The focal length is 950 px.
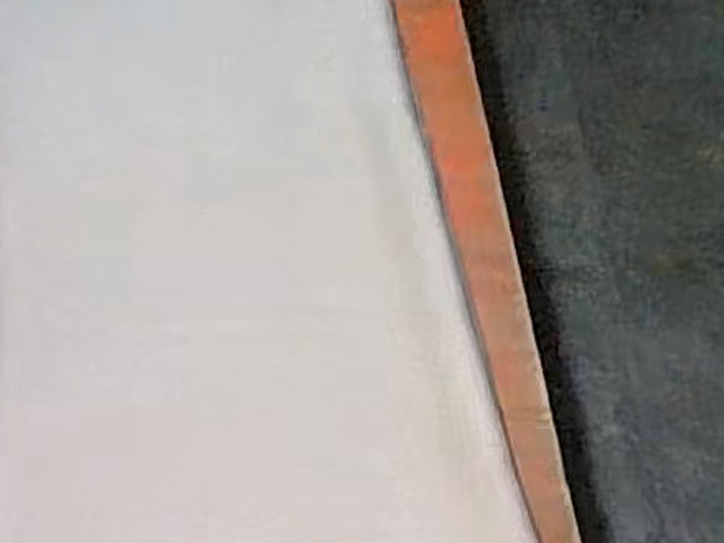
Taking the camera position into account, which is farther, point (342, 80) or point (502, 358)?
point (342, 80)

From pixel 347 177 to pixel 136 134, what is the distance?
0.181 meters

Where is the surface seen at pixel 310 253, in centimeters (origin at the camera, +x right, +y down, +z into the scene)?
(-3.8, -1.1, 72.0)

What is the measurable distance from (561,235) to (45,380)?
1.207 meters

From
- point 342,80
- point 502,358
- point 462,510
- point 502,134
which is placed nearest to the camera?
point 462,510

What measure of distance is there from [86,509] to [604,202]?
1277mm

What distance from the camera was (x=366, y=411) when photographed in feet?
2.131

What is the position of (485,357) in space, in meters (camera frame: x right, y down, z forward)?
(0.087, 0.062, 0.659)

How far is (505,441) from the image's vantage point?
0.615 meters

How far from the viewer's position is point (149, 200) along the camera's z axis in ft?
2.480

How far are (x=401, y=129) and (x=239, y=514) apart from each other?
0.317m

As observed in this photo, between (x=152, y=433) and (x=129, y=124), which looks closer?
(x=152, y=433)

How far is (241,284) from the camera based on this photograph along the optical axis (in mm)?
716

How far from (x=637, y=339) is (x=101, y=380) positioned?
1110 millimetres

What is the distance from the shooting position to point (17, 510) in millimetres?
621

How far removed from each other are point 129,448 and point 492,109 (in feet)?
4.233

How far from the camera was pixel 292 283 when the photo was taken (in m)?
0.711

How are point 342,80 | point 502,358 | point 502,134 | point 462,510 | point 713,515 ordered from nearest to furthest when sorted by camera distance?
point 462,510
point 502,358
point 342,80
point 713,515
point 502,134

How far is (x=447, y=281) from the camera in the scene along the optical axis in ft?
2.206

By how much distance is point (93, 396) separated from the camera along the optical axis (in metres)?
0.667

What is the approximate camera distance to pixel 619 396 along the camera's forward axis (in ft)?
5.029

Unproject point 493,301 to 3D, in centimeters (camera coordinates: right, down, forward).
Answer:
(9.5, 2.4, 68.3)
